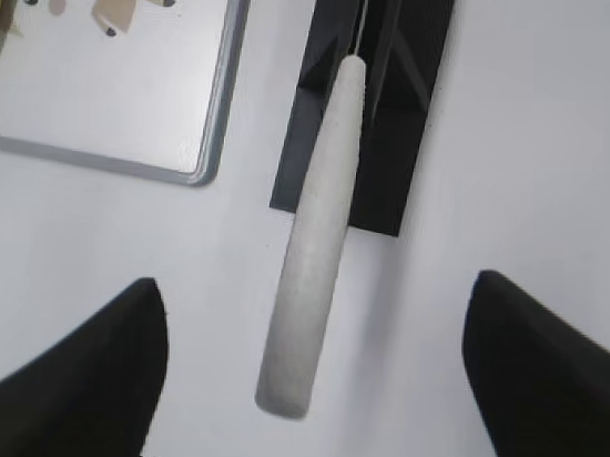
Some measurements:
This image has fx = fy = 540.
Prompt: Which is farther from the spot the photo was taken from, the handle seen at (315,260) or the spot at (264,331)? Reply in plain English.
Response: The spot at (264,331).

Prompt: Along the viewing direction, how far away is the black knife stand seen at (369,103)? Reply in plain English.
Response: Close to 198 millimeters.

Prompt: Looking at this photo, what's the depth of the spot at (20,125)? Reply in plain English.
Response: About 334 millimeters from the camera.

Prompt: How far away does the spot at (347,372) sit from the point where this was shot? Reply in plain English.
Response: 329 millimeters from the camera.

Prompt: Estimate the distance from the camera to the spot at (376,72). Reply in plain English.
Response: Around 195 millimeters.

Prompt: please estimate depth for the spot at (115,118)
Reply in plain English.
Response: Around 327 millimeters.

Prompt: How far away does the spot at (7,249) sit from the point where this was shot? Reply in plain English.
Response: It's roughly 344 millimeters from the lens.

